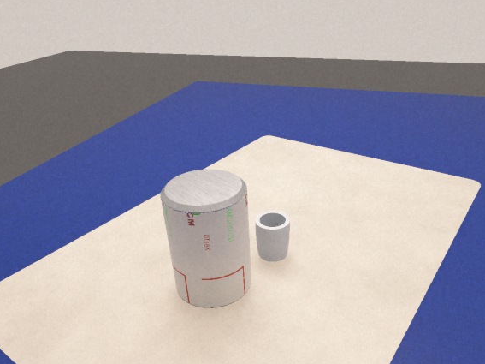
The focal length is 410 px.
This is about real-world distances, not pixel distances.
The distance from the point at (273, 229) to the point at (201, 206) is 11.0 centimeters.
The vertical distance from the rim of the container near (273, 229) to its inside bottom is 3.7 centimeters.
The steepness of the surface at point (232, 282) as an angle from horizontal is 90 degrees.
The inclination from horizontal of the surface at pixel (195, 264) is 90 degrees.
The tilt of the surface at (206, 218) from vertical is 0 degrees.
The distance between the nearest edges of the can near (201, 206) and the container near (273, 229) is 2.2 centimeters.
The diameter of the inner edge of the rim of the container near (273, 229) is 2.7 centimeters.
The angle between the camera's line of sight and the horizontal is 27 degrees.
